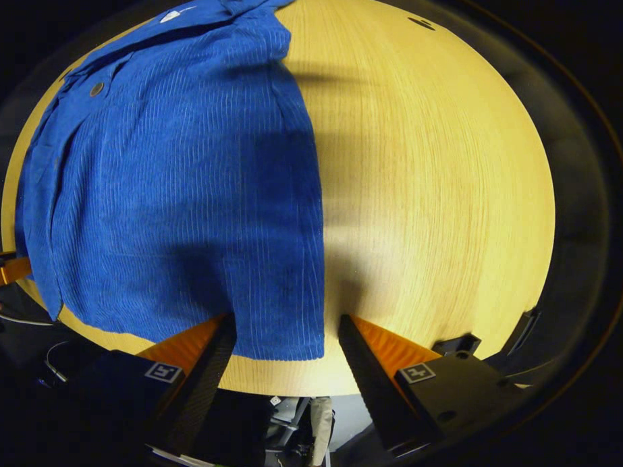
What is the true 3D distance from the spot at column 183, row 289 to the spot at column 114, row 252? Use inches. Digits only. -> 2.8
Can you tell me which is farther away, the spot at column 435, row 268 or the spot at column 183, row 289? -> spot at column 435, row 268
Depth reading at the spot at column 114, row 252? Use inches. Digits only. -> 4.5
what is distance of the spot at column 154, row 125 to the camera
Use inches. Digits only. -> 4.2
